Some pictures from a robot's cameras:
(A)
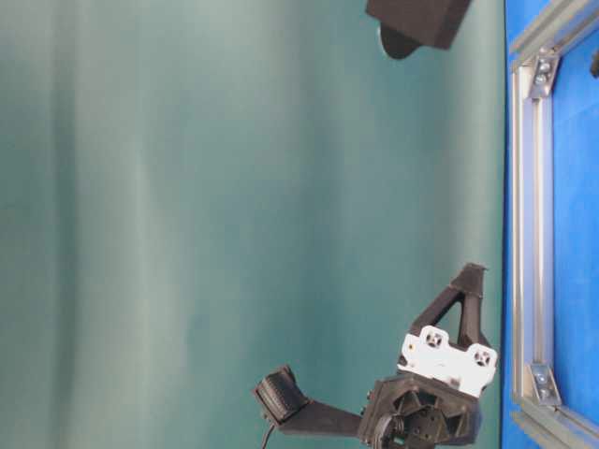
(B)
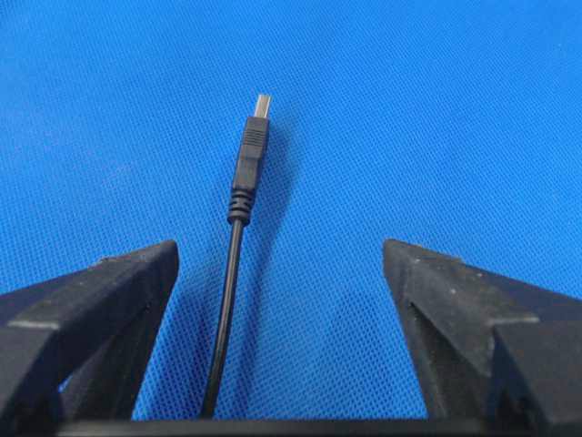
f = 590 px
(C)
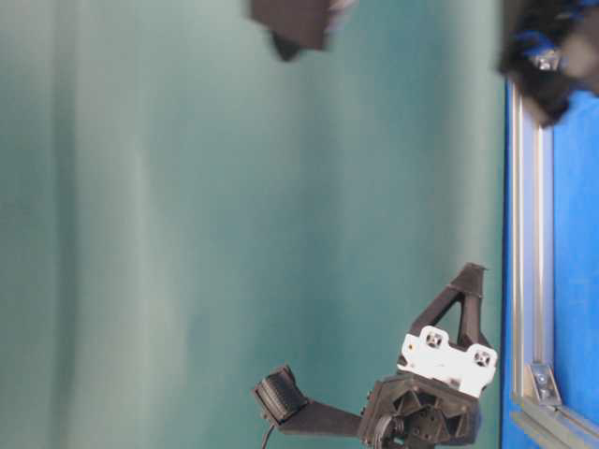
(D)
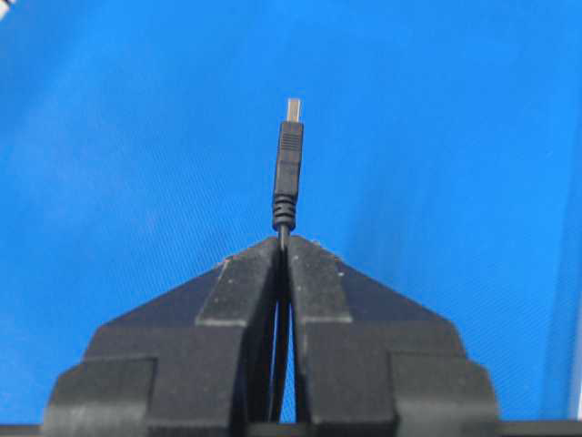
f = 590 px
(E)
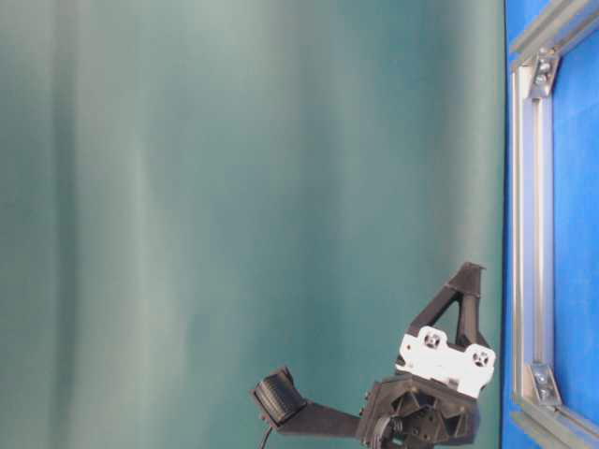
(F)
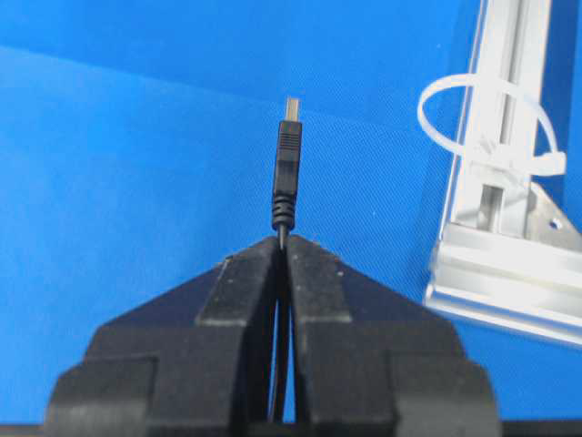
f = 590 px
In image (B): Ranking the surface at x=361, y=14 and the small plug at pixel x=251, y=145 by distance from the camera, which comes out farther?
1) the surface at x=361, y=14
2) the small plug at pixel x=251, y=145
1
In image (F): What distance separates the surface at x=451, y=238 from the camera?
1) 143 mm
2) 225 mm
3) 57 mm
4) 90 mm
2
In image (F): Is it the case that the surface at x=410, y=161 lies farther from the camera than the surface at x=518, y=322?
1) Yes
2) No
1
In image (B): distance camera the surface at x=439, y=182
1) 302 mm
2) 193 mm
2
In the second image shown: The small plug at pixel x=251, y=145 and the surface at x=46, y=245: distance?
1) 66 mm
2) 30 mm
1
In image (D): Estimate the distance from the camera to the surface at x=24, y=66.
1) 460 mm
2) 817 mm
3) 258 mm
3
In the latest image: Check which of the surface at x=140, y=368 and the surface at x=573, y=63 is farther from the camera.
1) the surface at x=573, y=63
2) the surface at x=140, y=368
1
